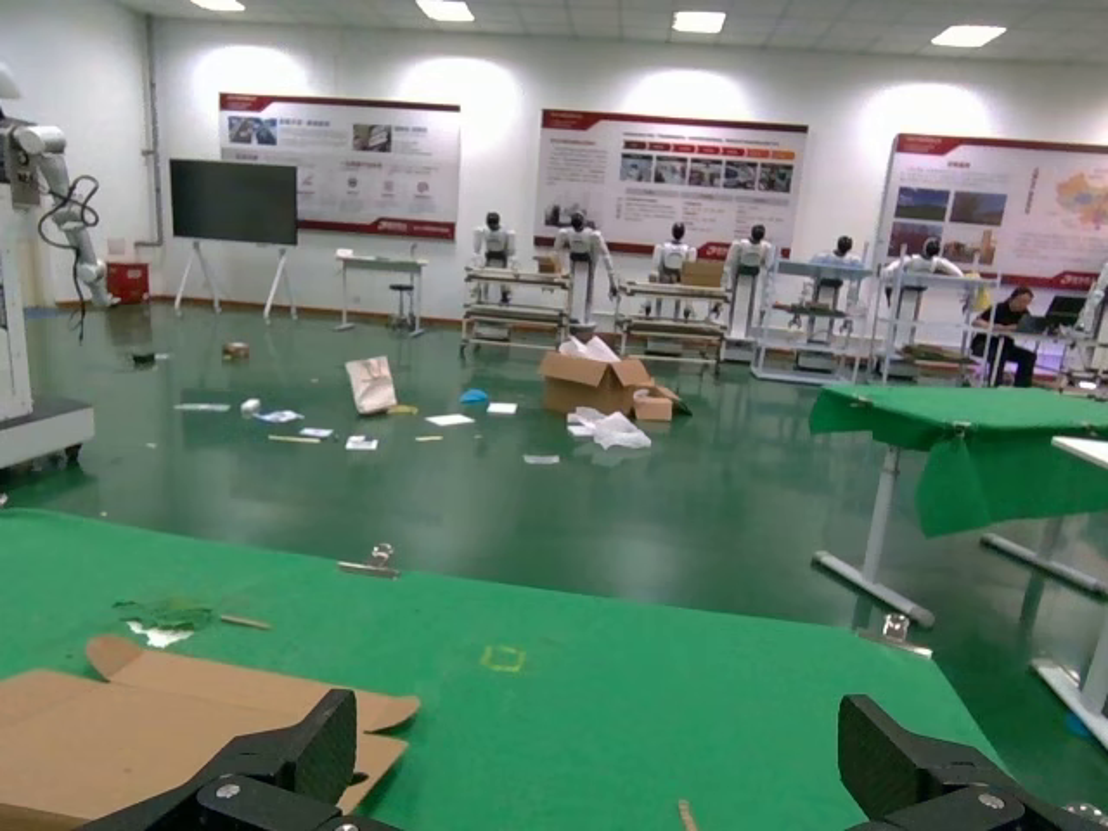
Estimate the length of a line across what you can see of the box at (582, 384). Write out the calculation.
Actual span ≈ 57.5 cm
Endpoints: (546, 381), (636, 389)
Span in pixels = √((636 - 546)² + (389 - 381)²) = 90 px
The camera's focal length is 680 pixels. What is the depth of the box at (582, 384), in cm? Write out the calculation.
Depth = focal length × actual span / span in pixels = 680 × 57.5 / 90 = 434.4 cm
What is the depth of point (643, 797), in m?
0.504
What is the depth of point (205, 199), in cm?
647.5
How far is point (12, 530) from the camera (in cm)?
82.9
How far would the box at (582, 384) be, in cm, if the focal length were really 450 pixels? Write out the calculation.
Depth = focal length × actual span / span in pixels = 450 × 57.5 / 90 = 287.5 cm
